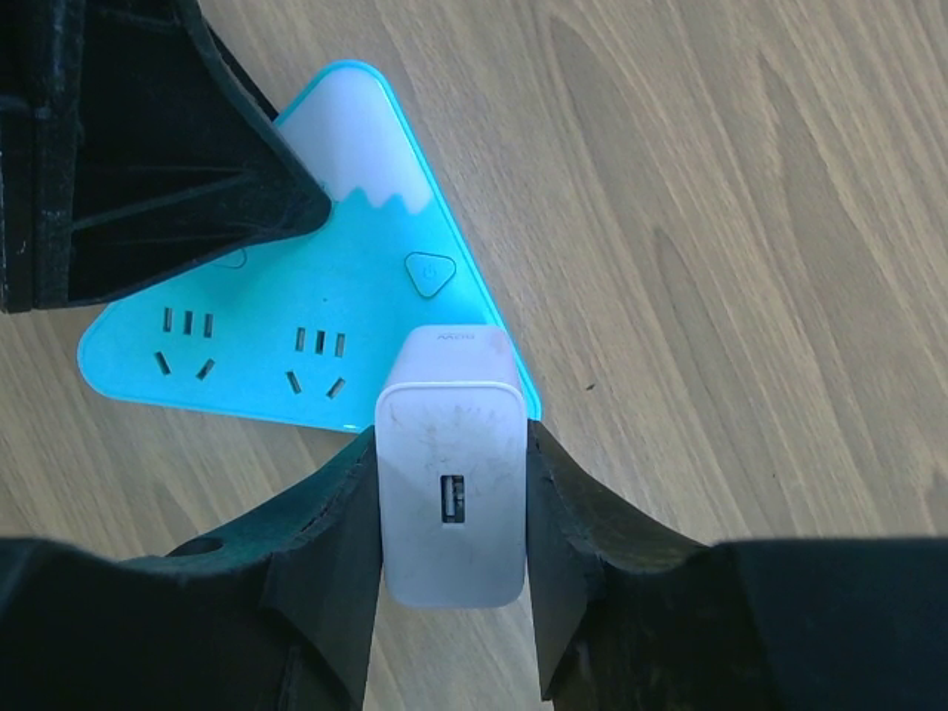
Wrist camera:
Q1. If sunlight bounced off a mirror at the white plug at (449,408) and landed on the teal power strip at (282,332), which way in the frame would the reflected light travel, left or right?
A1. left

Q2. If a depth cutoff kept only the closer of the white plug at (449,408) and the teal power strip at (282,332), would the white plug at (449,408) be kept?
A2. yes

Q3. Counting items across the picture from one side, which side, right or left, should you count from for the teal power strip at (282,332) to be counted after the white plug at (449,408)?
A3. right

